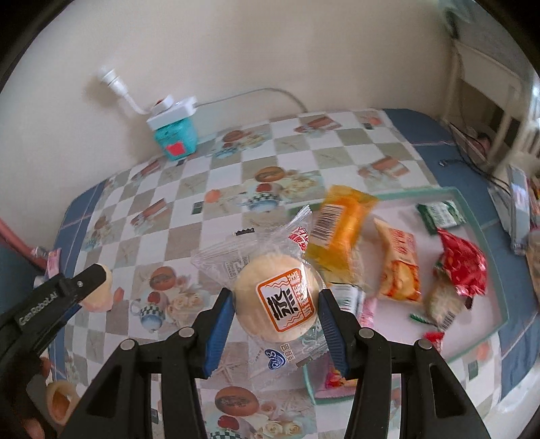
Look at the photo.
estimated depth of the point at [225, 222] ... 308mm.
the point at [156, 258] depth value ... 298mm.
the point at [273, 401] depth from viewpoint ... 177mm.
